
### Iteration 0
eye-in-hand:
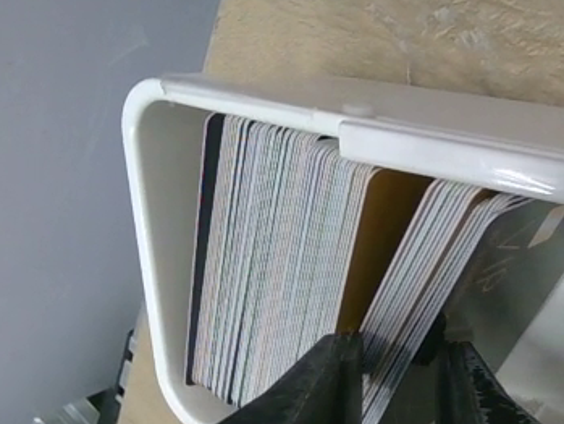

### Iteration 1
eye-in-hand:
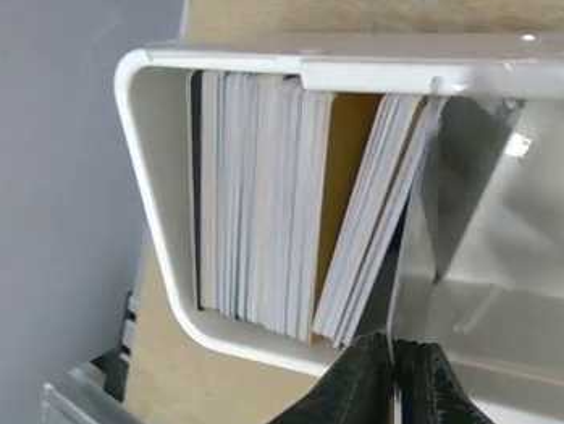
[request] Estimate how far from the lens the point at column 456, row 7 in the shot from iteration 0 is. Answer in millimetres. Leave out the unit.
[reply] 176
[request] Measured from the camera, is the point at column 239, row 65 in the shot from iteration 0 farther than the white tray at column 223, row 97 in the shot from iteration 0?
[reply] yes
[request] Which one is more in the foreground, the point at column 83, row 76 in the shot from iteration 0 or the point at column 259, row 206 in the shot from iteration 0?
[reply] point at column 259, row 206 in the shot from iteration 0
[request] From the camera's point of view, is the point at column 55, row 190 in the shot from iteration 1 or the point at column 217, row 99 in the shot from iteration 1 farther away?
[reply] point at column 55, row 190 in the shot from iteration 1
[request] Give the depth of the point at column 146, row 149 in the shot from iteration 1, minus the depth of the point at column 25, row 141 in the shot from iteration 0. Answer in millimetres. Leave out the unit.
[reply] -63
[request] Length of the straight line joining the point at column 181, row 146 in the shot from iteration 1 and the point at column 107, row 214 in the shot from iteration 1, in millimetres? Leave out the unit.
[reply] 177
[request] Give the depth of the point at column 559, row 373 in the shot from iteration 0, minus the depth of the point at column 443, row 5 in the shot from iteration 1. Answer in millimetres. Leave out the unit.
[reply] -30
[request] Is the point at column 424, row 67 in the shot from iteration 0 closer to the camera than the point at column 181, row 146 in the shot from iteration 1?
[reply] yes
